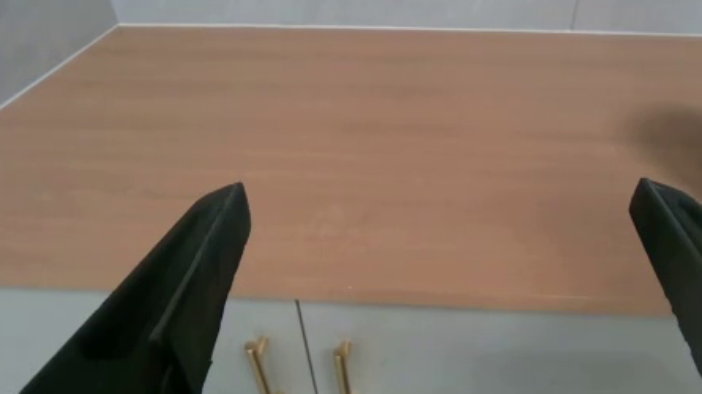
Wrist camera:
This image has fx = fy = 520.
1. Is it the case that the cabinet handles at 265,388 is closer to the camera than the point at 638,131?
yes
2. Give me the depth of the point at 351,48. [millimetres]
842 millimetres
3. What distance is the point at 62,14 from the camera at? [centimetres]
84.6 centimetres
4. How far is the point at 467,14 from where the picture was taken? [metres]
0.872 metres
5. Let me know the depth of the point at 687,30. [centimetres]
82.7 centimetres
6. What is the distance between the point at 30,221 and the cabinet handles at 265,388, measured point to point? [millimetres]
281 millimetres
